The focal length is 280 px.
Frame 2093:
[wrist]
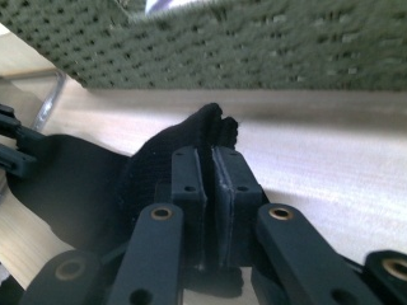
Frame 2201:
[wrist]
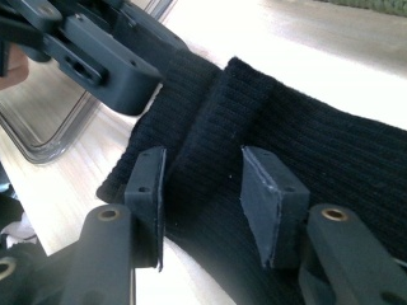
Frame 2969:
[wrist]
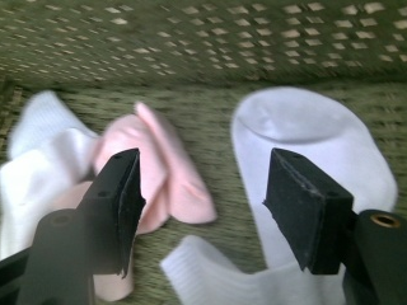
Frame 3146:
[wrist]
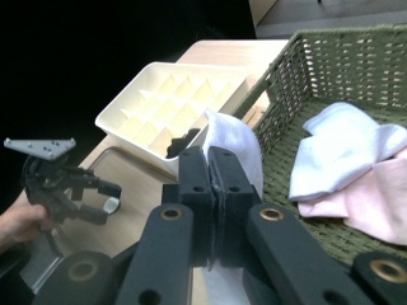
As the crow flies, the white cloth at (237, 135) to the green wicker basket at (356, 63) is 11.6 inches.
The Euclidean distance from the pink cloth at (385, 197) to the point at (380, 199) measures 0.4 inches.
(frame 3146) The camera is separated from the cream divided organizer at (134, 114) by 22.5 inches.
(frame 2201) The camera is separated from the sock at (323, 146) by 3.8 inches.
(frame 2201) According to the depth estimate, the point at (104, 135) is 6.8 inches from the camera.
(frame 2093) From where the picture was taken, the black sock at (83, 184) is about 9.0 inches away.
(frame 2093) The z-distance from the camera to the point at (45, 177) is 9.9 inches.
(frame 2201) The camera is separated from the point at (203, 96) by 4.2 inches.
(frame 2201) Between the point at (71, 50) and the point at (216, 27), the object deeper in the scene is the point at (216, 27).
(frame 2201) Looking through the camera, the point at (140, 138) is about 4.6 inches away.
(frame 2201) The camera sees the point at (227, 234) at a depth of 3.7 inches.
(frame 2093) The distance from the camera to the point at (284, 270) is 2.2 inches.
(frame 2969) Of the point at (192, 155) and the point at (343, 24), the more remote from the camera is the point at (192, 155).
